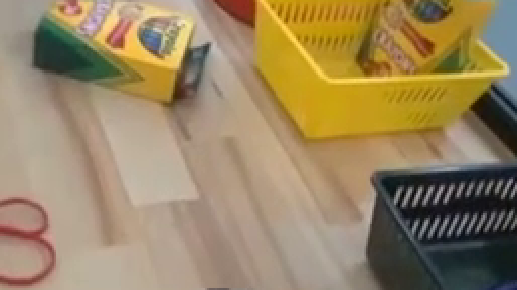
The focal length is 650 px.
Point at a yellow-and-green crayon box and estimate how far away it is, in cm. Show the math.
Position in the image: (111, 41)
Edge pixels: (40, 22), (201, 66)
Span in the image = √((201 − 40)² + (66 − 22)²) = 167 px
Real span ≈ 11.3 cm
Distance from the camera = focal length × real span ÷ span in the image = 650 × 11.3 ÷ 167 = 44.0 cm
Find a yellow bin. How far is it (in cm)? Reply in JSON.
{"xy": [338, 101], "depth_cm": 40.9}
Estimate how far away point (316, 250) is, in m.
0.370
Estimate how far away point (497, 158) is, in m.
0.470
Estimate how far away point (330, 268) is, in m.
0.362
